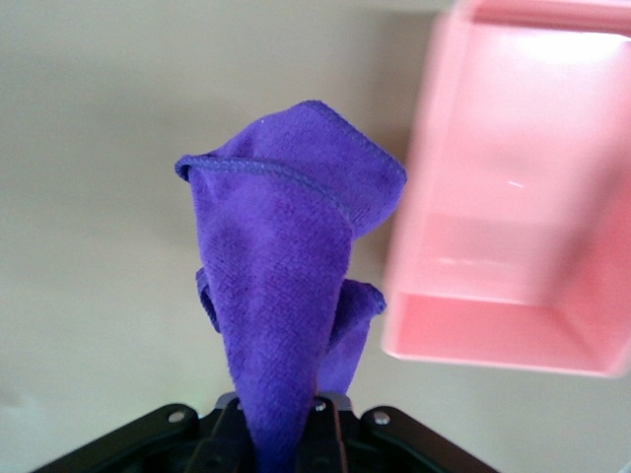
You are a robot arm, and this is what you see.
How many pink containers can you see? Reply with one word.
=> One
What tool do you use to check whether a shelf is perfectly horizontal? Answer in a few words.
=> A spirit level
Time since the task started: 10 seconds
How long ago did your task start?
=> Your task started 10 seconds ago.
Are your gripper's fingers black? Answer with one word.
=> Yes
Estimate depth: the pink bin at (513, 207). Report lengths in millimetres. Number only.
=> 411
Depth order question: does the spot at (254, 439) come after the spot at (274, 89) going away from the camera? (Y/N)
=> N
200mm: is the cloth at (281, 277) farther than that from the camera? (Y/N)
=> N
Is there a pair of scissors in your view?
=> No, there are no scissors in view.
